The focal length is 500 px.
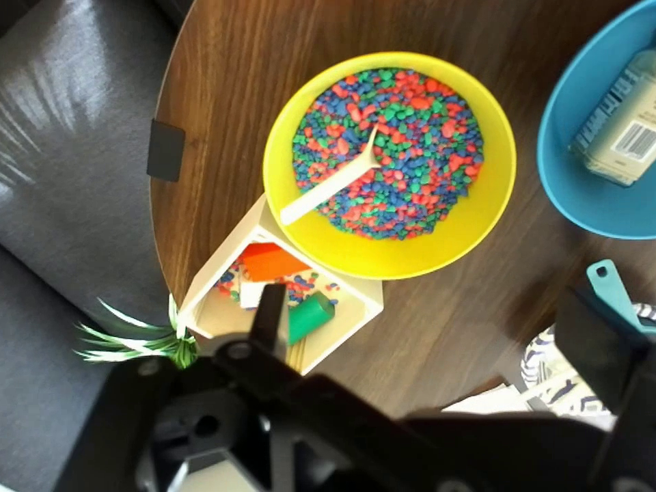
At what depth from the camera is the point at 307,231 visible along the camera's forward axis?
15.66 inches

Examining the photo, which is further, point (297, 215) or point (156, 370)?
point (297, 215)

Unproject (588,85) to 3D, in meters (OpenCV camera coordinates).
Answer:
(0.192, -0.119, 0.371)

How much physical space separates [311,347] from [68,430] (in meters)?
1.207

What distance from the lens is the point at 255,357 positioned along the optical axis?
0.113 metres

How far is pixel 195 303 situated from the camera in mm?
437

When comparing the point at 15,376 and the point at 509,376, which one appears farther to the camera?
the point at 15,376

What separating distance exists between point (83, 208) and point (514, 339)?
108.3cm

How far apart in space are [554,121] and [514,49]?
0.205ft

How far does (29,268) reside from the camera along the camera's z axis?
4.550ft

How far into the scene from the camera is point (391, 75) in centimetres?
34.8

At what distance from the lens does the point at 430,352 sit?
0.544 meters

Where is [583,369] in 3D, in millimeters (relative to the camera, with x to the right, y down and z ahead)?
(73, 35, 142)

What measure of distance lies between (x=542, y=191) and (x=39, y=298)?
4.496ft

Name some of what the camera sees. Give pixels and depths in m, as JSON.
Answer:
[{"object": "bottle", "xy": [648, 113], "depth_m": 0.336}]

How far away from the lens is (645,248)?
459 mm

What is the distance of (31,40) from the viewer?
1025 millimetres

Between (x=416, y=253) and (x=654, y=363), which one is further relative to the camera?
(x=416, y=253)
